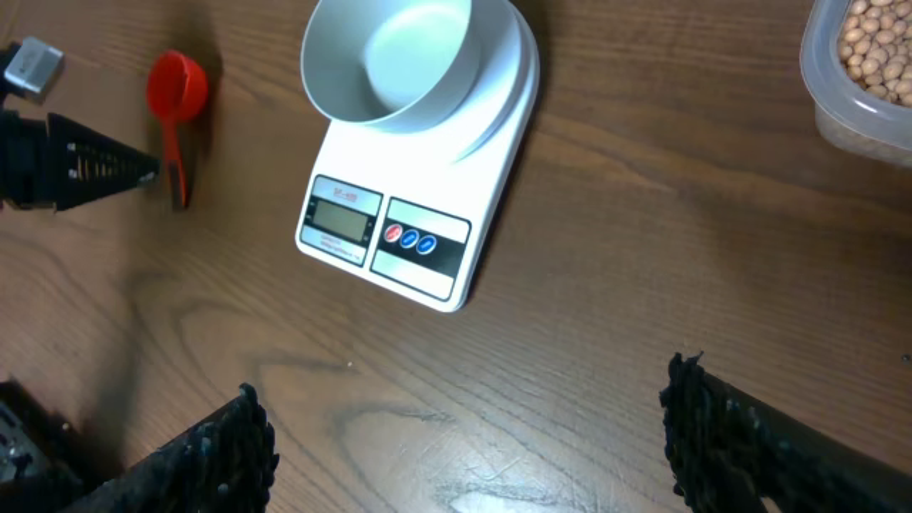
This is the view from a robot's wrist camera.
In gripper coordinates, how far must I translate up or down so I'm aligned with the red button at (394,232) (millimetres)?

50 down

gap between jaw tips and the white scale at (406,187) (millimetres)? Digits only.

242

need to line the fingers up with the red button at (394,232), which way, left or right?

left

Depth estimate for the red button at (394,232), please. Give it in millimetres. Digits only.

323

